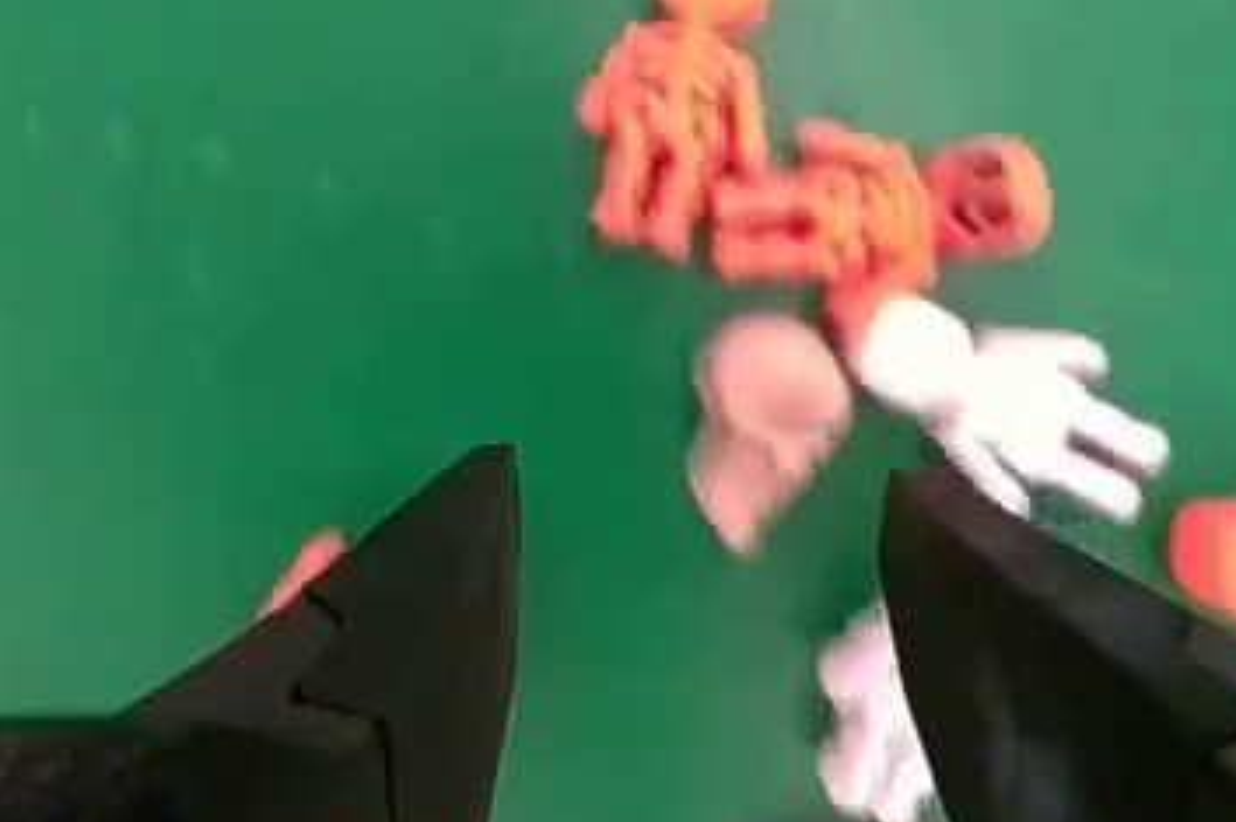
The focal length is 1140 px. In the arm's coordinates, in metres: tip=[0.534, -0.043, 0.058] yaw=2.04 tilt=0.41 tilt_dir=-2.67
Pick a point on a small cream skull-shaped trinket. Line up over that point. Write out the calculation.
Small cream skull-shaped trinket: pixel (768, 372)
Going straight down, the gripper lands at: (710, 491)
Offset right in the image ≈ 0.006 m
Offset up in the image ≈ 0.014 m
Image right, in the arm's axes = (cos(yaw), sin(yaw)) = (cos(2.04), sin(2.04)) = (-0.452, 0.892)
Image up, in the arm's axes = (-sin(yaw), cos(yaw)) = (-0.892, -0.452)
Move = offset right × image right + offset up × image up = 0.006 × (-0.452, 0.892) + 0.014 × (-0.892, -0.452) = (-0.015, -0.001) m
Target = tip + move = (0.534, -0.043) + (-0.015, -0.001) = (0.519, -0.044) m
Distance to move = √((-0.015)² + (-0.001)²) = 0.015 m
Lined up before the move (within 0.02 m)? 0.015 < 0.02, so yes
